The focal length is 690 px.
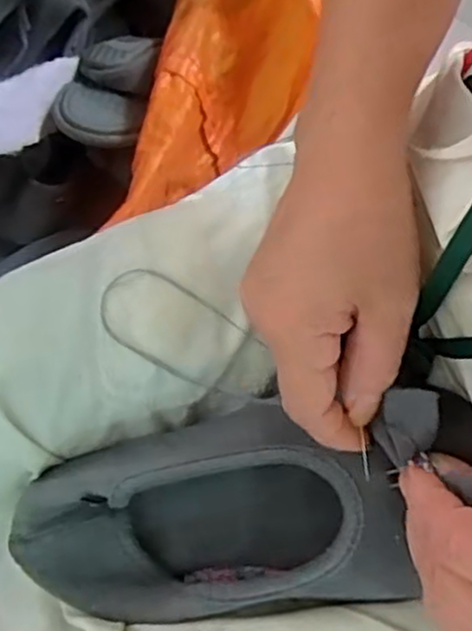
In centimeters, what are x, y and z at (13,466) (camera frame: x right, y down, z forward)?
(-11.5, 7.7, 35.9)

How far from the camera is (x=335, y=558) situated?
12.74 inches

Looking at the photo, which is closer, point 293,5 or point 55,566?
point 55,566

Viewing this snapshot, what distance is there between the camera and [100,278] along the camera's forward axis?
0.371 m

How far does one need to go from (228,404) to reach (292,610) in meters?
0.105

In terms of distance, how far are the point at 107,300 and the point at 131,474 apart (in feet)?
0.294

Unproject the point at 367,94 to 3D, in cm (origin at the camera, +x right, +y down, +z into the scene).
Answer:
(5.6, -9.5, 29.4)

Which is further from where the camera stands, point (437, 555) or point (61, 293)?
point (61, 293)

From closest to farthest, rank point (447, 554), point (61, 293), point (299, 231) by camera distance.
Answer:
point (447, 554) → point (299, 231) → point (61, 293)

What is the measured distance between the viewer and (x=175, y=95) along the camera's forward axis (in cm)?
67.6

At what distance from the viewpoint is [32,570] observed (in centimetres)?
36.0

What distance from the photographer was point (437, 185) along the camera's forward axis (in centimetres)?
28.6

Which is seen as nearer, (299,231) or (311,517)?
(299,231)

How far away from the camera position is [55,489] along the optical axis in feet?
1.153

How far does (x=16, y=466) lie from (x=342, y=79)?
0.249 meters

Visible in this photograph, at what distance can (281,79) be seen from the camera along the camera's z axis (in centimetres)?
82.1

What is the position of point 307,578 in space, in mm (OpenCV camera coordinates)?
(31, 116, 325)

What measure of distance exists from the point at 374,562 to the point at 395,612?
27 mm

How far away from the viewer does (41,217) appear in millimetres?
727

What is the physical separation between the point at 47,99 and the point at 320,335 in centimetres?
50.8

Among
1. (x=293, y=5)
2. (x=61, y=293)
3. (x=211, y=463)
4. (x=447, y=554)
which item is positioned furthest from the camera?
(x=293, y=5)

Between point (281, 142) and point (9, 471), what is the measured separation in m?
0.260

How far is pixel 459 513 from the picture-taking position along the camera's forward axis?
0.270 m
